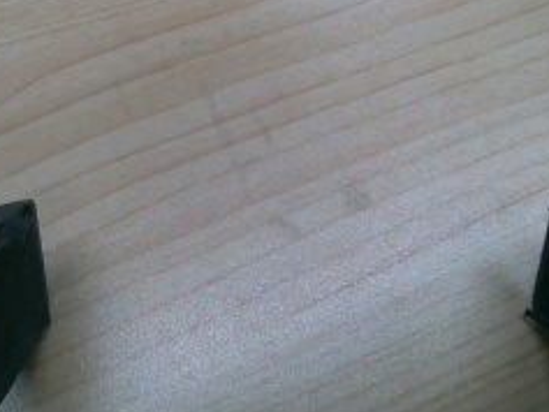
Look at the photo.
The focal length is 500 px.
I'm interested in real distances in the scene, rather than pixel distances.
Q1. How far does point (79, 406) sit from point (531, 84)?
A1. about 12.2 centimetres

Q2. how far apart point (517, 77) and point (385, 200)
A2. about 4.9 centimetres

Q3. Distance of point (385, 200) from camera < 20 centimetres?
A3. yes

Q4. Depth to point (174, 158), please.
A4. about 11.0 centimetres

